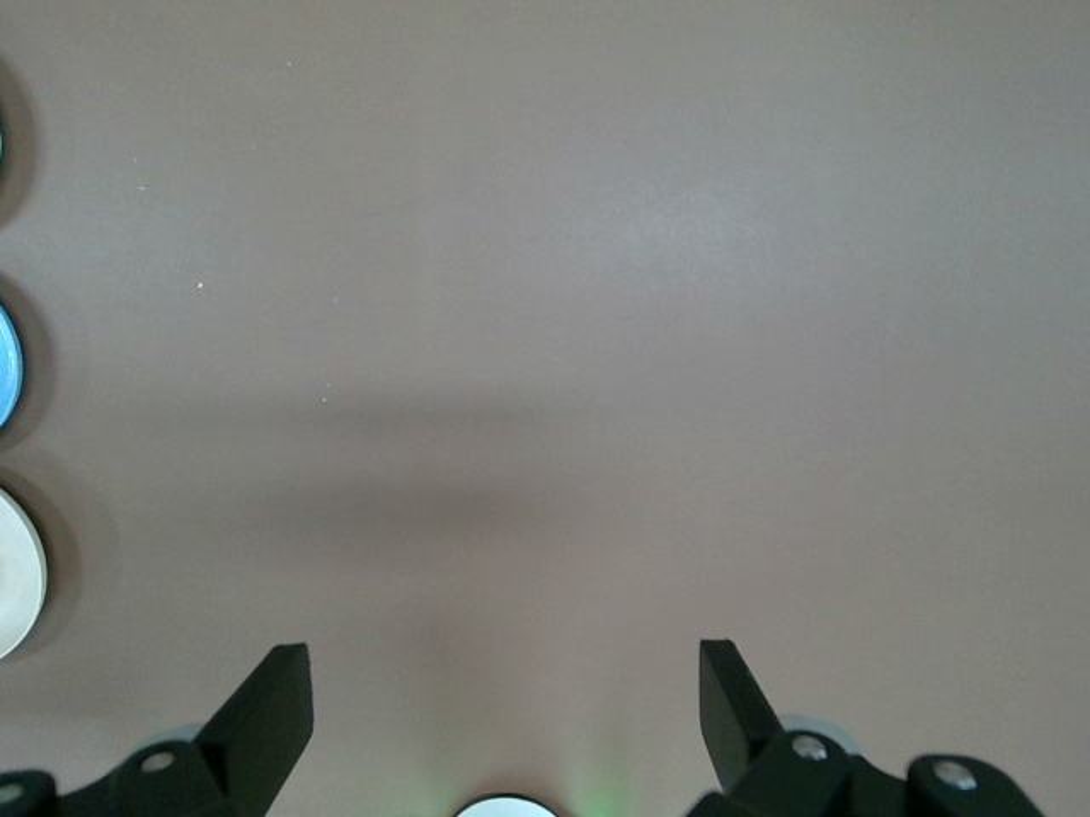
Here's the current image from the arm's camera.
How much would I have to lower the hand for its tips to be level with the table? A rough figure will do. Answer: About 48 cm
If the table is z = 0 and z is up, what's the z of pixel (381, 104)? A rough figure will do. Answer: About 0 cm
